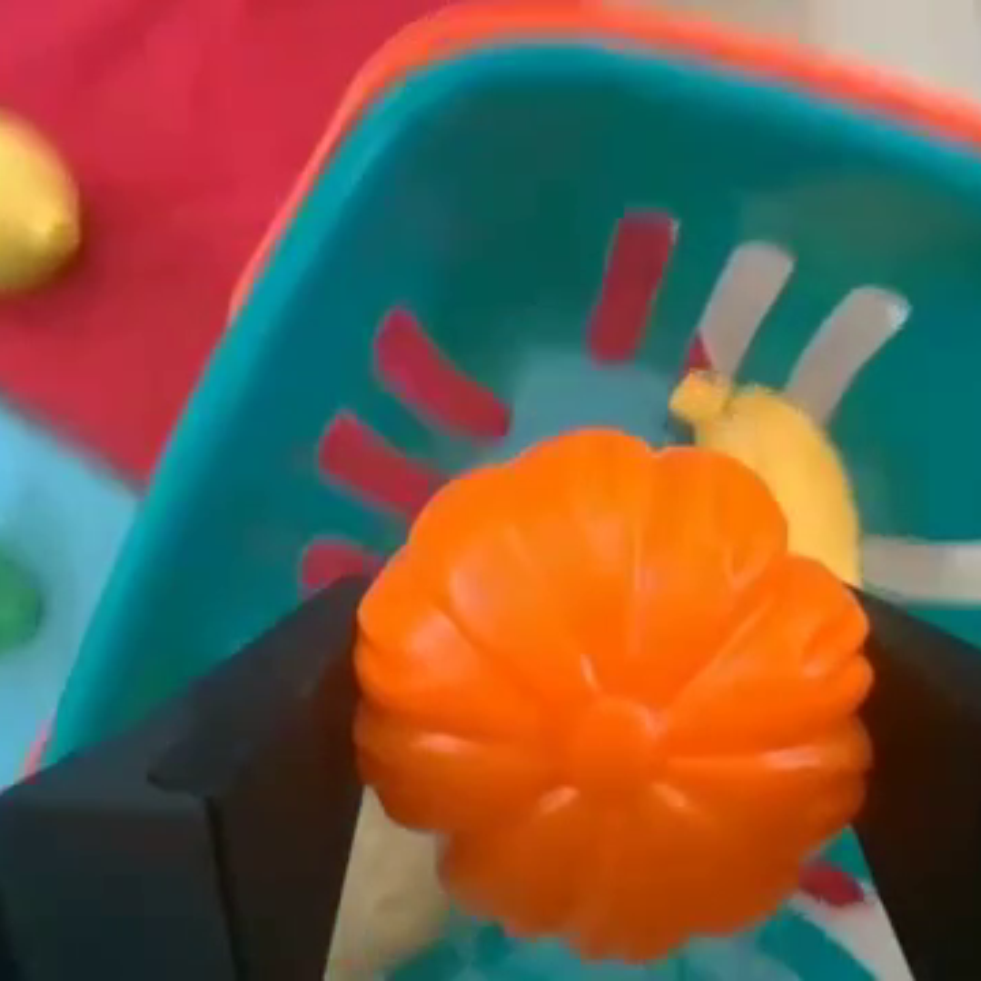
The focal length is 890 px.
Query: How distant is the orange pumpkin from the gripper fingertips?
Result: 2.6 cm
